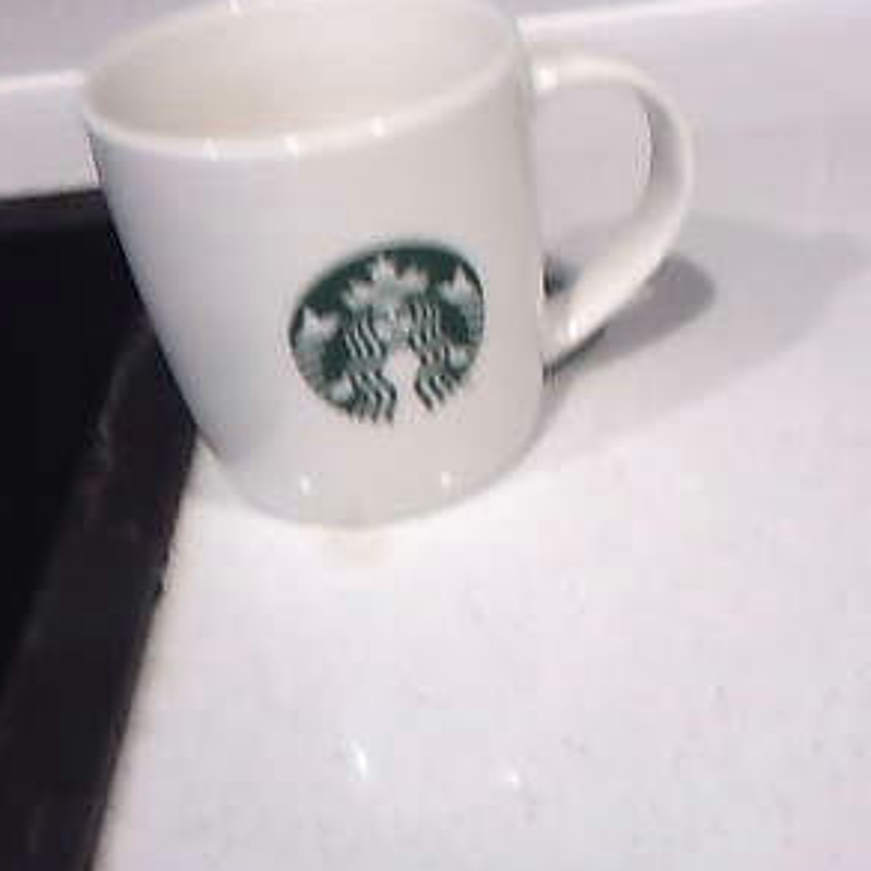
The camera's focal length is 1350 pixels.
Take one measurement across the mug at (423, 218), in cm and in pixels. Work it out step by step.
Physical size ≈ 12.2 cm
Edge pixels: (152, 317), (682, 124)
Size in pixels = √((682 − 152)² + (317 − 124)²) = 564 px
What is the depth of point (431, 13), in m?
0.287
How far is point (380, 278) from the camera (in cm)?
24.9
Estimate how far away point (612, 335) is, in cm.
34.4
